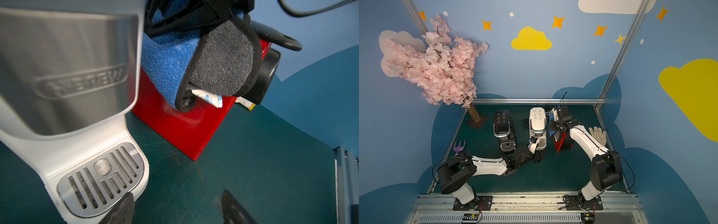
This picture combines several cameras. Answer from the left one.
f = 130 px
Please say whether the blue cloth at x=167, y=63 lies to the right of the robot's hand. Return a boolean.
False

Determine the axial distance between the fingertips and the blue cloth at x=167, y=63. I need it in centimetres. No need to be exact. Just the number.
7

